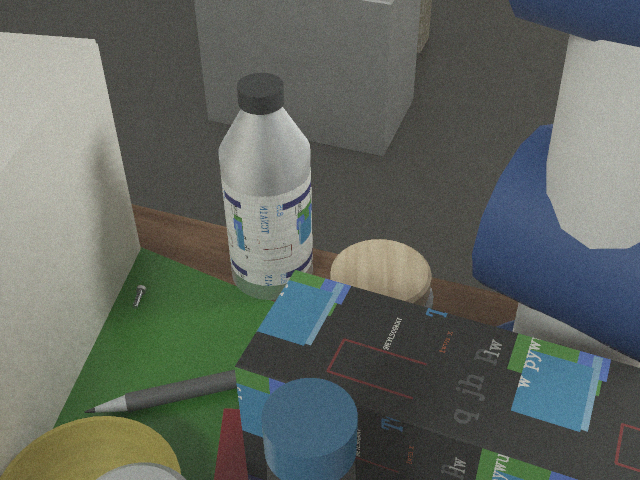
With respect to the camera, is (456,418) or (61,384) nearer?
(456,418)

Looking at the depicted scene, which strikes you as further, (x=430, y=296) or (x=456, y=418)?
(x=430, y=296)

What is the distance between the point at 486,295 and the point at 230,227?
19.7 centimetres

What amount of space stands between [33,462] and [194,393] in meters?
0.107

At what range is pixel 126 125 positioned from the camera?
8.115ft

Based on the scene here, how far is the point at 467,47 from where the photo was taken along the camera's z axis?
280.6cm

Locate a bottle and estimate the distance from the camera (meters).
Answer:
[266, 190], 0.545 meters

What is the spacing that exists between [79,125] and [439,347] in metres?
0.284

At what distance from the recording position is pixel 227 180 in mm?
555

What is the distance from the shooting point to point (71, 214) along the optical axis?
0.525 meters

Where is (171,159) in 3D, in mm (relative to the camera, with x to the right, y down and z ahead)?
(-422, -229, 2343)

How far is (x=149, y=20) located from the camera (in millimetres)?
2975

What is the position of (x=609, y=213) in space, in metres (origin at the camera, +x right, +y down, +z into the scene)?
(0.130, -0.012, 0.369)

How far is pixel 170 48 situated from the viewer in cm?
282.0

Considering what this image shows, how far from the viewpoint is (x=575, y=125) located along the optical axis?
357 mm

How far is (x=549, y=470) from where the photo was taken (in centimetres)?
32.4

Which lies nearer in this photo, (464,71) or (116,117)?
(116,117)

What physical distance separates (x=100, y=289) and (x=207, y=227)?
0.121 metres
